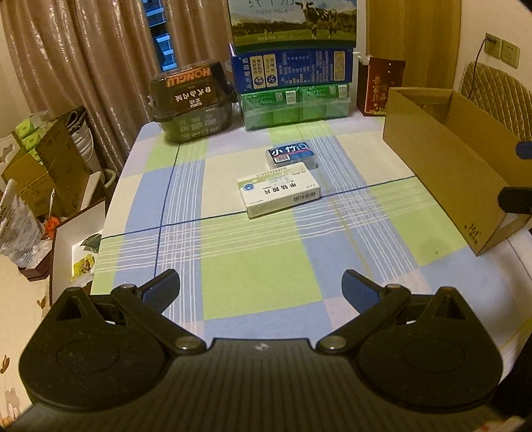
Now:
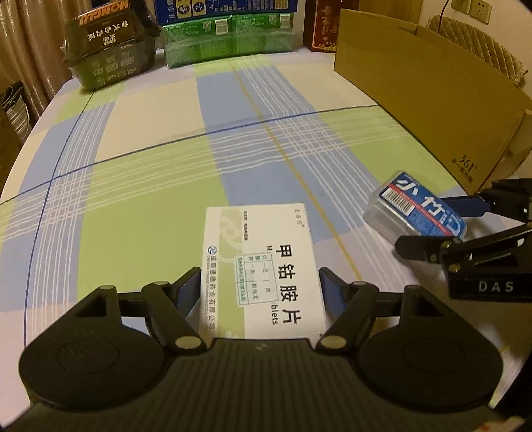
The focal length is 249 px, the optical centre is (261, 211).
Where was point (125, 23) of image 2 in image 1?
[208, 89]
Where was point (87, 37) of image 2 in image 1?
[175, 98]
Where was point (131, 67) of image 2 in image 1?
[214, 126]
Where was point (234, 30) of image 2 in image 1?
[301, 100]
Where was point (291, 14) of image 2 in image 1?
[347, 84]
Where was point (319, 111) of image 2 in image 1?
[370, 185]
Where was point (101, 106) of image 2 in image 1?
[192, 162]
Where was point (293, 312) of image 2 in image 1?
hidden
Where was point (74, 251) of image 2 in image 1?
[196, 286]
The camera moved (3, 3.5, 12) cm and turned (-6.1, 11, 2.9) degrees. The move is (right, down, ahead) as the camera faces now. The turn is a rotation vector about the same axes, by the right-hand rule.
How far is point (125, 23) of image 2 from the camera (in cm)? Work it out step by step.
In image 1: (208, 89)
Lens distortion: too large to triangulate
Estimated depth ≈ 29.9 cm
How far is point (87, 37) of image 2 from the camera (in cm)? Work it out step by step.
In image 1: (175, 98)
Lens distortion: too large to triangulate
Estimated depth ≈ 27.6 cm
